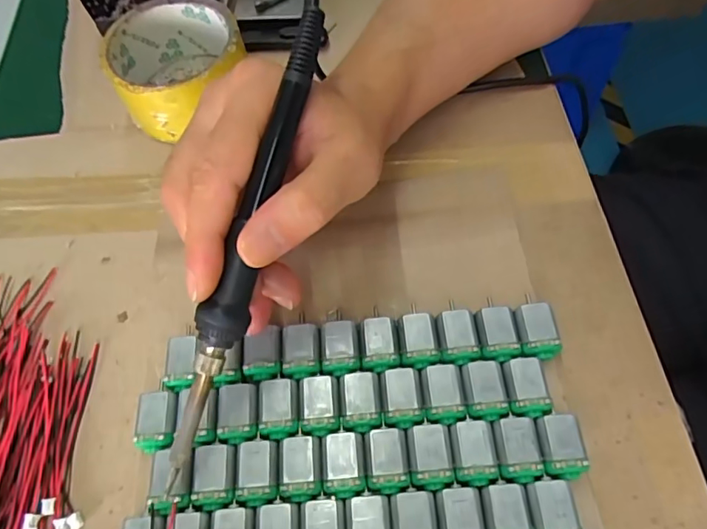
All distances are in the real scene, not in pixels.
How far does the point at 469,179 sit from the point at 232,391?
180 millimetres

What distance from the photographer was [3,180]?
1.095ft

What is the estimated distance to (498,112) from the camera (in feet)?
1.119

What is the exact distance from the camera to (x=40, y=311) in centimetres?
29.1

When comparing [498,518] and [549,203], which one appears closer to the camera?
[498,518]

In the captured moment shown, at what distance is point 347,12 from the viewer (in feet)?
1.284

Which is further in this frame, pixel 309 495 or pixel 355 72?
pixel 355 72

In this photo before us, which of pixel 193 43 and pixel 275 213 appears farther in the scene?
pixel 193 43

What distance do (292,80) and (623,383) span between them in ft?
0.683

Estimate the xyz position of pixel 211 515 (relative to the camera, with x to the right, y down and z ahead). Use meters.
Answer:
(-0.062, 0.109, 0.226)

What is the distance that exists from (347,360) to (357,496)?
6.0cm

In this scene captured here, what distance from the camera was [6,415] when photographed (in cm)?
25.9

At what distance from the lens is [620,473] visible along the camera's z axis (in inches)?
9.27

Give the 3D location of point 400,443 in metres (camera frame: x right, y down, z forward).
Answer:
(0.021, 0.080, 0.234)

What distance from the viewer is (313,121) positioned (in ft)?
0.749

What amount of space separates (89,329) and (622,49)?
1295 mm

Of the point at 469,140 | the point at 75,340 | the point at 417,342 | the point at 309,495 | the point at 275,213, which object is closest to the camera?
the point at 275,213

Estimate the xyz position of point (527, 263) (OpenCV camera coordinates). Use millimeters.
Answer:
(95, -1, 286)

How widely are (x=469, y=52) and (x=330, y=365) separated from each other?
0.196m

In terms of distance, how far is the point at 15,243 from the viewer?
0.312m

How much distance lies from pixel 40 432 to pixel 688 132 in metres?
1.404

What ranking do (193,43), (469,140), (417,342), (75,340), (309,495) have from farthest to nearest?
1. (193,43)
2. (469,140)
3. (75,340)
4. (417,342)
5. (309,495)

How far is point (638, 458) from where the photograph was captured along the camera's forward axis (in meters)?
0.238
